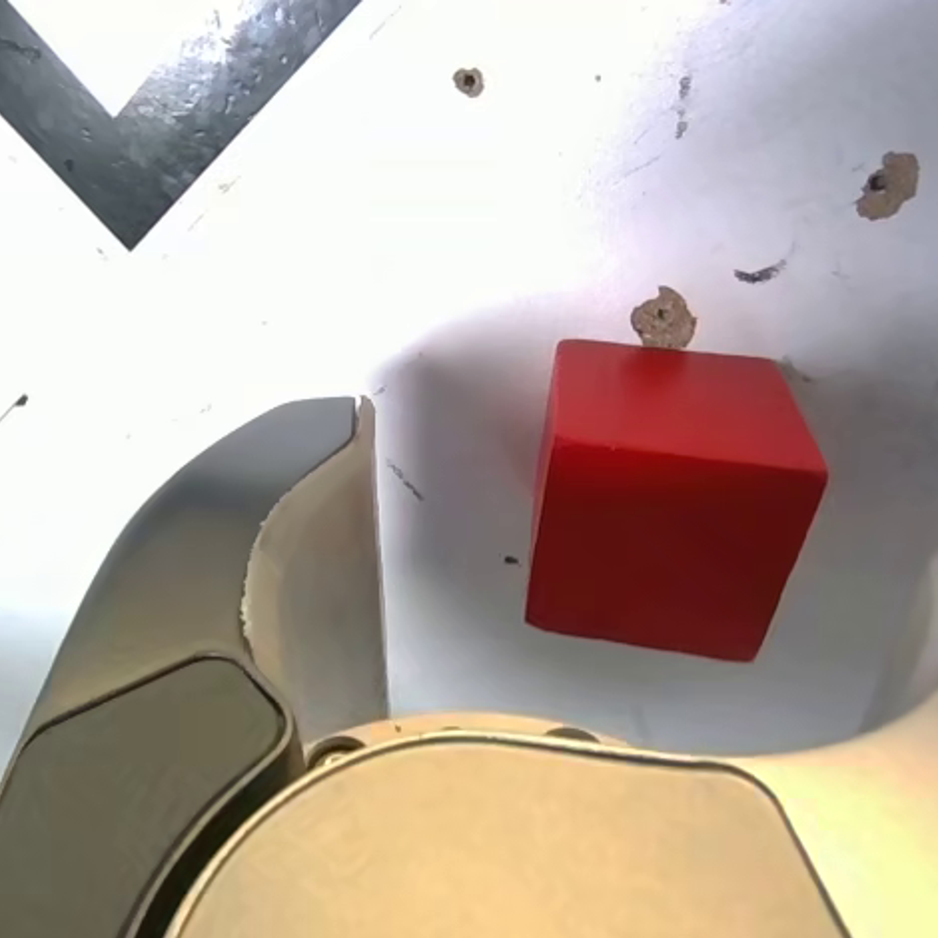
<question>Any idea how wide the small matte red cube is in m?</question>
<answer>0.039 m</answer>
<question>If I'm looking through this camera, how far away is the small matte red cube in m?</question>
<answer>0.114 m</answer>
